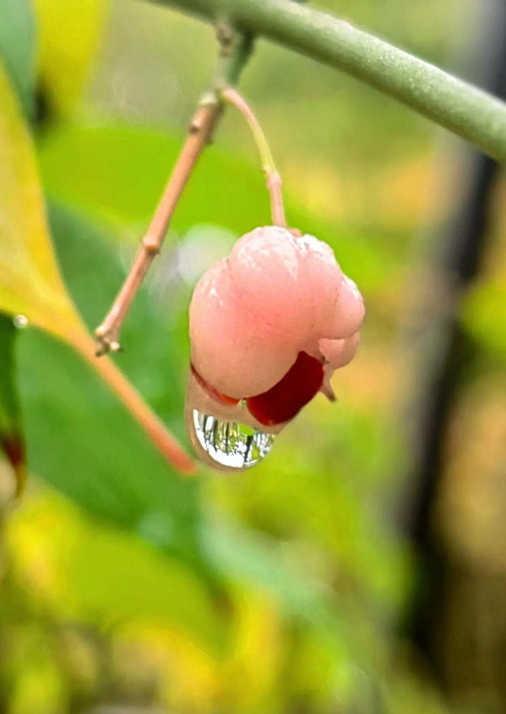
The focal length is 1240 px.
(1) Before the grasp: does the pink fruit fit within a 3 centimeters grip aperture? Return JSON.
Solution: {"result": true}
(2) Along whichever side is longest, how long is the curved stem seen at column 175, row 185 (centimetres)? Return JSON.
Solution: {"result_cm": 2}
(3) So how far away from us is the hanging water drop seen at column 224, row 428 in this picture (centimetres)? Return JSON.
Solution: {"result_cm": 8}
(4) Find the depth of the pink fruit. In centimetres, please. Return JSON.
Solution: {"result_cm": 7}
